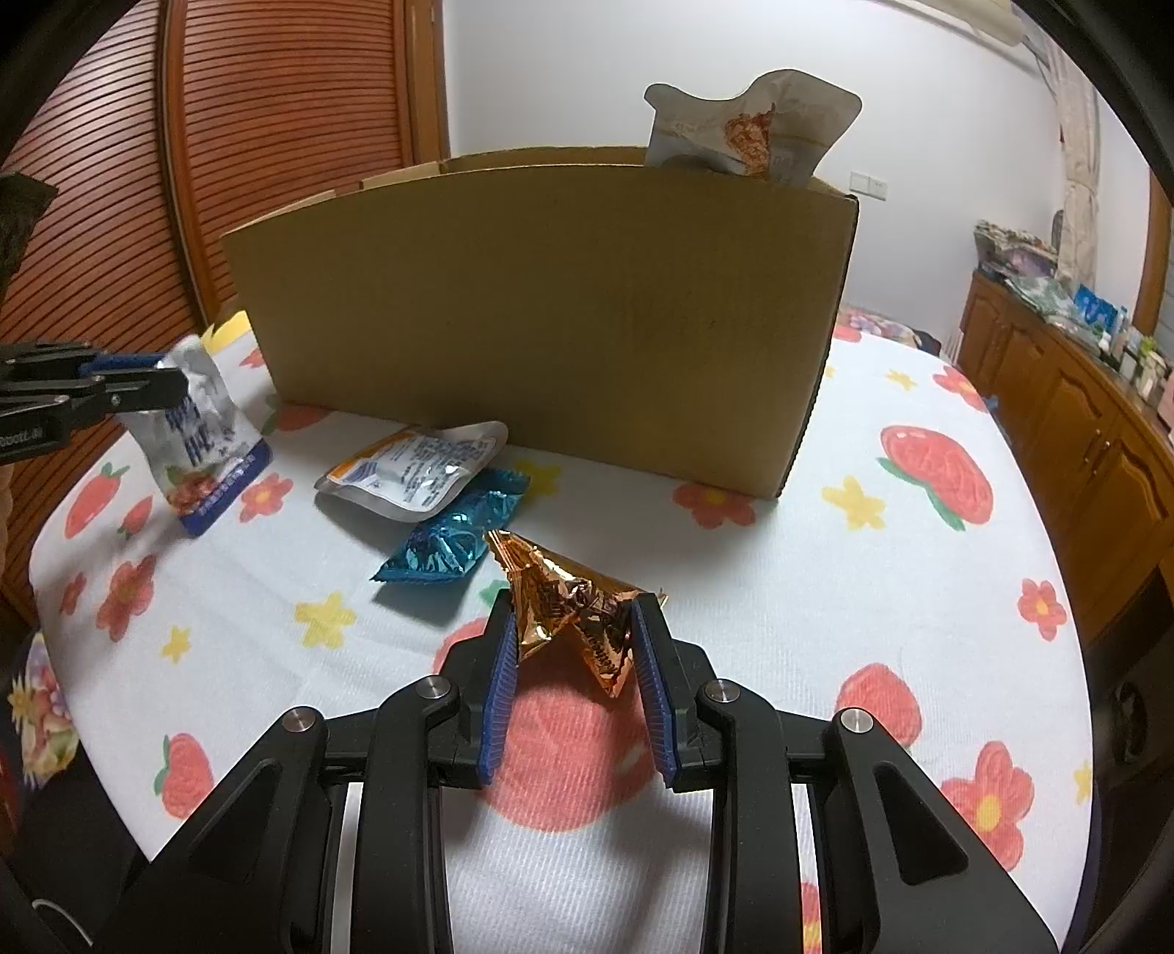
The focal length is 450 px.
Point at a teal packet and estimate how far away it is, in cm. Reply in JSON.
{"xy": [442, 548], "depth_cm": 14.5}
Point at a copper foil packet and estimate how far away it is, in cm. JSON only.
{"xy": [560, 597], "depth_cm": 10.9}
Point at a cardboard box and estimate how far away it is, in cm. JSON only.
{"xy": [617, 310], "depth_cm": 14.0}
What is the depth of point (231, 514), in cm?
17.9
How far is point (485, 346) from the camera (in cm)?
16.9
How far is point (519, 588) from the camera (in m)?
0.11
